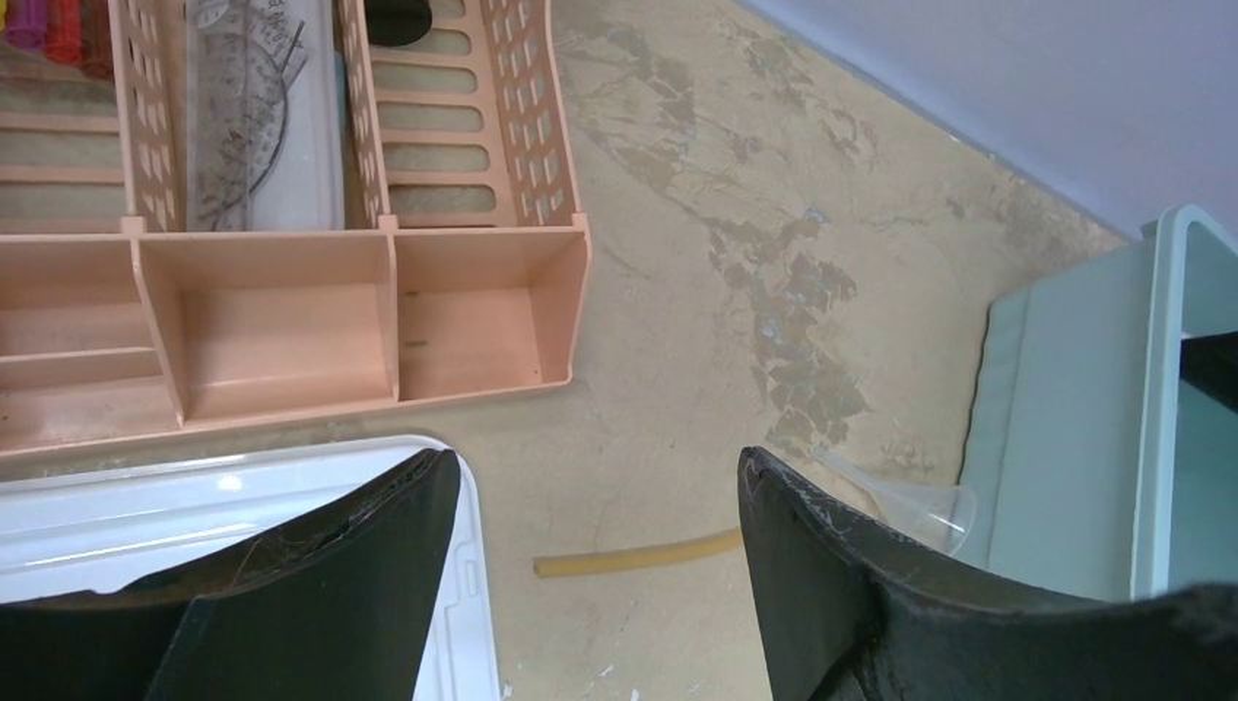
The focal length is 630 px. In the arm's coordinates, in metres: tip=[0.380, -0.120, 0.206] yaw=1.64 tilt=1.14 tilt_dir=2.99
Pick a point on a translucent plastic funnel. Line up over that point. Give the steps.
Translucent plastic funnel: pixel (926, 511)
Where the gripper would land: (450, 492)
Offset right in the picture ≈ 0.336 m
Offset up in the picture ≈ -0.006 m
Picture right, in the arm's axes = (cos(yaw), sin(yaw)) = (cos(1.64), sin(1.64)) = (-0.069, 0.998)
Picture up, in the arm's axes = (-sin(yaw), cos(yaw)) = (-0.998, -0.069)
Move = offset right × picture right + offset up × picture up = 0.336 × (-0.069, 0.998) + (-0.006) × (-0.998, -0.069) = (-0.017, 0.336) m
Target = tip + move = (0.380, -0.120) + (-0.017, 0.336) = (0.363, 0.216) m
Distance to move = √((-0.017)² + 0.336²) = 0.336 m
Already lined up (within 0.02 m)? 0.336 ≥ 0.02, so no
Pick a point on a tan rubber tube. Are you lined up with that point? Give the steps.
Tan rubber tube: pixel (590, 562)
Where the gripper would land: (450, 492)
Offset right in the picture ≈ 0.078 m
Offset up in the picture ≈ -0.035 m
Picture right, in the arm's axes = (cos(yaw), sin(yaw)) = (cos(1.64), sin(1.64)) = (-0.069, 0.998)
Picture up, in the arm's axes = (-sin(yaw), cos(yaw)) = (-0.998, -0.069)
Move = offset right × picture right + offset up × picture up = 0.078 × (-0.069, 0.998) + (-0.035) × (-0.998, -0.069) = (0.030, 0.080) m
Target = tip + move = (0.380, -0.120) + (0.030, 0.080) = (0.410, -0.040) m
Distance to move = √(0.030² + 0.080²) = 0.085 m
Lined up (within 0.02 m)? 0.085 ≥ 0.02, so no
